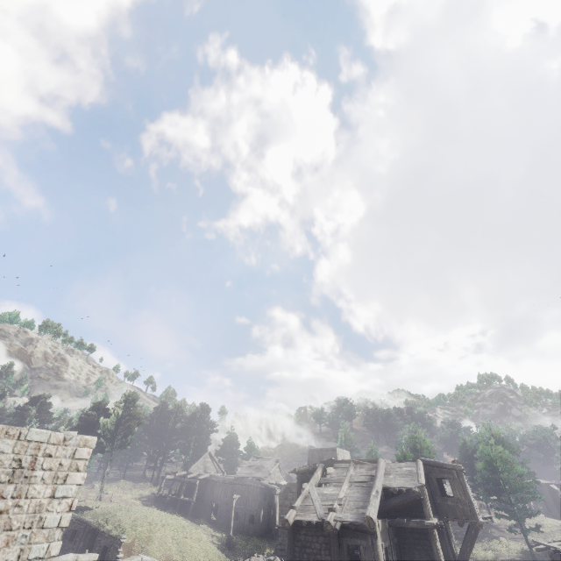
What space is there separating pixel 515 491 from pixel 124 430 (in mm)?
48966

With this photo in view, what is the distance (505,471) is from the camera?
2902 centimetres

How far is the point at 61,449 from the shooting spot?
11.1 m

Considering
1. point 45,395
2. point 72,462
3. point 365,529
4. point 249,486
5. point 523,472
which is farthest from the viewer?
point 45,395

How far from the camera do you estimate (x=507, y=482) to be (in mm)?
28516

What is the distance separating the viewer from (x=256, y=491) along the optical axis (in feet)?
129

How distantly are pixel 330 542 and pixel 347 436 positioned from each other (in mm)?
45017

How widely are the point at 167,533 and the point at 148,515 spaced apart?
8.85 feet

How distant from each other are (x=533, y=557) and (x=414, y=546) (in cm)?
1928

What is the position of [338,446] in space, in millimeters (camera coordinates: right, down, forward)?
(11021, 31404, 53031)

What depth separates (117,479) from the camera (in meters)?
55.7

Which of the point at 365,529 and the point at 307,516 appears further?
the point at 307,516

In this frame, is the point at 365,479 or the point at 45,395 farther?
the point at 45,395

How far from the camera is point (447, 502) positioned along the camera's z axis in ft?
56.2

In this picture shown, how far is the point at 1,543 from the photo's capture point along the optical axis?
9.05m

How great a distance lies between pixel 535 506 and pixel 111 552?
66626 millimetres

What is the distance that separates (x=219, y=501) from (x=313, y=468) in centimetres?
2763

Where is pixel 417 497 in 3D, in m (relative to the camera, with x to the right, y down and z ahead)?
(7.89, 12.48, 16.14)

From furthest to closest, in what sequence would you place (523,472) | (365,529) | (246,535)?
1. (246,535)
2. (523,472)
3. (365,529)

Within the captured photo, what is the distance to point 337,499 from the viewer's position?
1669 cm

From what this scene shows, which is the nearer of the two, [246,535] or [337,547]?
[337,547]

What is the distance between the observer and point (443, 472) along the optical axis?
18.0 metres

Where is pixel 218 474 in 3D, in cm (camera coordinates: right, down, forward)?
(-999, 3139, 4534)
